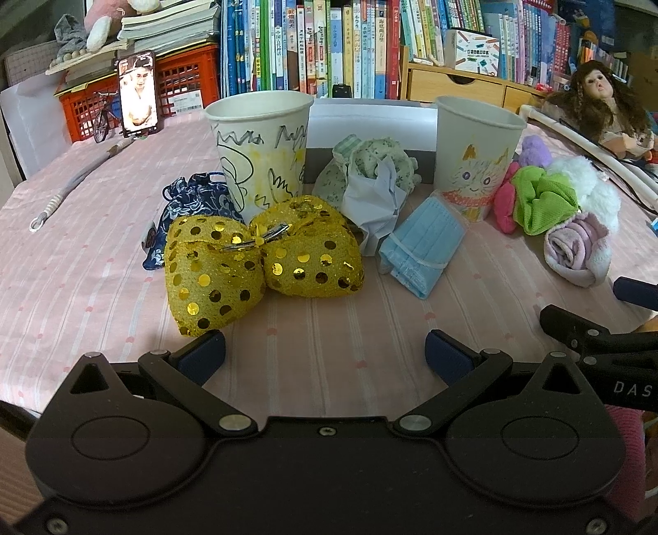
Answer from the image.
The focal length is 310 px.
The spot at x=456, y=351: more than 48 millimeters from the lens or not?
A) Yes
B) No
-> A
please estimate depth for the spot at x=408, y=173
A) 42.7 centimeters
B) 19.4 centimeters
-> B
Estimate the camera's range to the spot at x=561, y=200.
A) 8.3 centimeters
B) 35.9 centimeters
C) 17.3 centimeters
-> C
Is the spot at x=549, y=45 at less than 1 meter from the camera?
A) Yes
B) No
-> A
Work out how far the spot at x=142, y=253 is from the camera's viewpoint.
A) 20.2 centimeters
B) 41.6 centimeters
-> A
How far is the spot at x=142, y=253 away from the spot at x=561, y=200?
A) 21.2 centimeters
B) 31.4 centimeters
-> B
